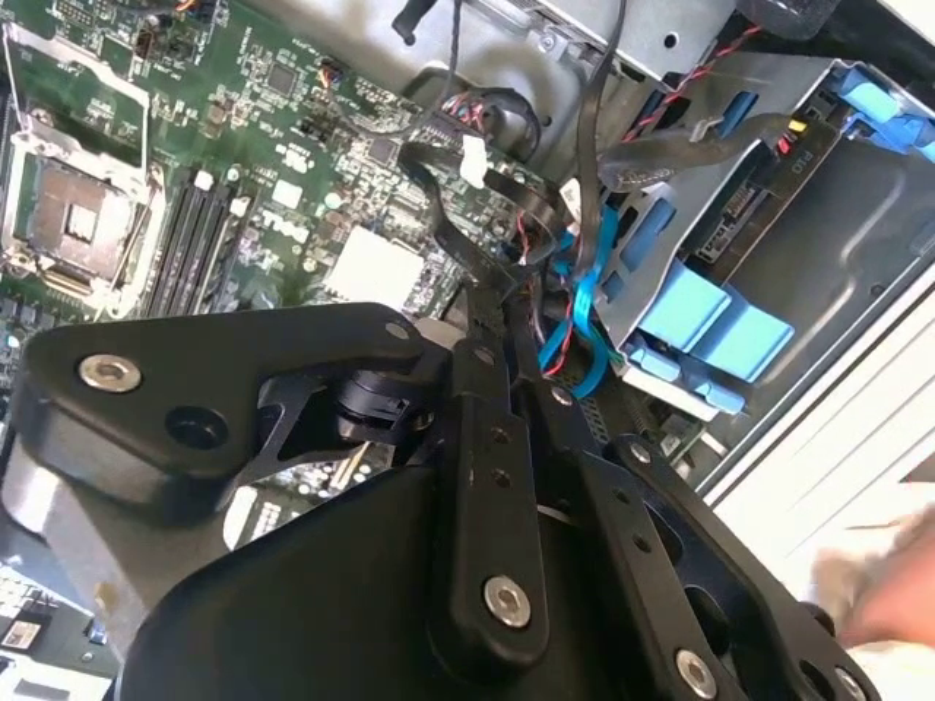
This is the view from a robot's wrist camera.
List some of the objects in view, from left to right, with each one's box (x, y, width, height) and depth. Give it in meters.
- green circuit board: [0, 0, 516, 337], 0.290 m
- black memory slot: [146, 174, 63, 143], 0.308 m
- black memory slot: [168, 185, 67, 130], 0.317 m
- black cable: [465, 88, 78, 74], 0.287 m
- blue cable: [539, 207, 79, 192], 0.247 m
- black cable: [571, 0, 56, 282], 0.223 m
- blue plastic latch: [625, 334, 56, 49], 0.212 m
- blue plastic latch: [638, 260, 92, 92], 0.203 m
- blue plastic latch: [685, 372, 60, 44], 0.217 m
- blue plastic latch: [691, 286, 104, 97], 0.211 m
- blue plastic latch: [839, 69, 61, 55], 0.165 m

